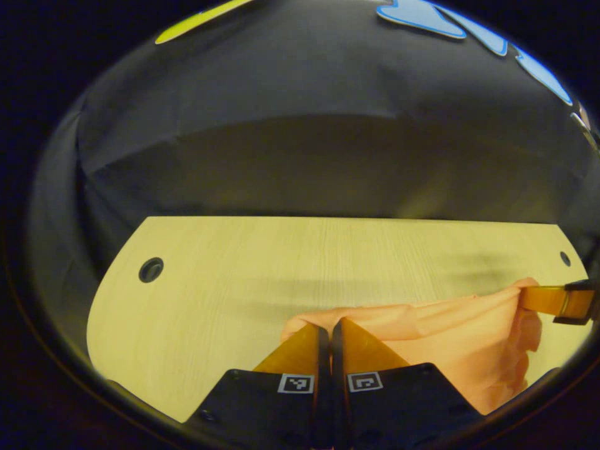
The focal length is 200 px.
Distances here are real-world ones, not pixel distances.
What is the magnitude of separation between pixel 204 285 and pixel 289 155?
9.38 inches

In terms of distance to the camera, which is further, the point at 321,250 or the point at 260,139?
the point at 321,250

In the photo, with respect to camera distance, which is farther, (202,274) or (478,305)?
(202,274)

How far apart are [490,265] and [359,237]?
0.242 meters

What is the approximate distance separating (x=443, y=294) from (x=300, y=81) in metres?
0.356

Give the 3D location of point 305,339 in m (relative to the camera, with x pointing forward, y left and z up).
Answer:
(0.109, -0.001, -0.083)

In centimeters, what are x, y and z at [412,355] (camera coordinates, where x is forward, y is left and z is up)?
(13.5, -10.6, -15.0)

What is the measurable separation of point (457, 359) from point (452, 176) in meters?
0.291

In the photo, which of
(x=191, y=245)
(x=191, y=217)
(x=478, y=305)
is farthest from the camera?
(x=191, y=217)

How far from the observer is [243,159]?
0.264 metres

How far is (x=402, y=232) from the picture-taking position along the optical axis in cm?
30.8

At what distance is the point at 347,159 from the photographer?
25.0cm

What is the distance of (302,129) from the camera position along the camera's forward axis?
0.749 ft

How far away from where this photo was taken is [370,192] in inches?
11.17

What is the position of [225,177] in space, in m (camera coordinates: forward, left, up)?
(0.288, 0.117, 0.082)

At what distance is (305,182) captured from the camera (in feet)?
0.926

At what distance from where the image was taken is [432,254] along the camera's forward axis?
0.849 ft

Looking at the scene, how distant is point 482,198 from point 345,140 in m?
0.283

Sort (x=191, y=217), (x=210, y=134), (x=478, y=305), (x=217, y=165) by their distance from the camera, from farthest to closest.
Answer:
(x=191, y=217), (x=217, y=165), (x=210, y=134), (x=478, y=305)

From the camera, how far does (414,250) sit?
27.1 centimetres

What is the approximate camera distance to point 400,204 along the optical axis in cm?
29.3

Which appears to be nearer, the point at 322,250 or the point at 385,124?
the point at 385,124

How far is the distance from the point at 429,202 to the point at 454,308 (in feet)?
0.652
